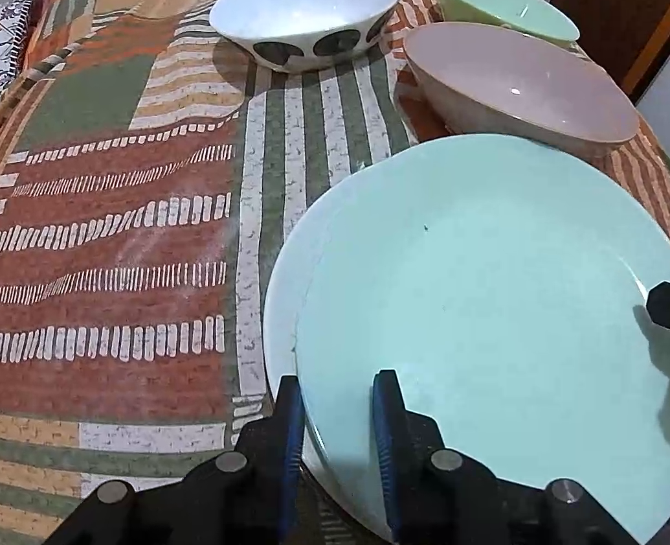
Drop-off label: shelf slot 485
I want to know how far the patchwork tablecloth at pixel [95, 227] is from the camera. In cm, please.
Its depth is about 19.9 cm.
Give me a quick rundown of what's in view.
A pale mint plate sits on top of a whiter plate, with a pinkish bowl, a white bowl with dark spots and a light green bowl behind them. They rest on a patterned cloth in rust, green, tan and white. Black gripper fingers reach in from the bottom.
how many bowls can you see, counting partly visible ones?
Three bowls
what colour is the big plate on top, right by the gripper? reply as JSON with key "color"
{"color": "mint green"}
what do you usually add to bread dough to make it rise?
Yeast
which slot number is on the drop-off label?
Slot 485
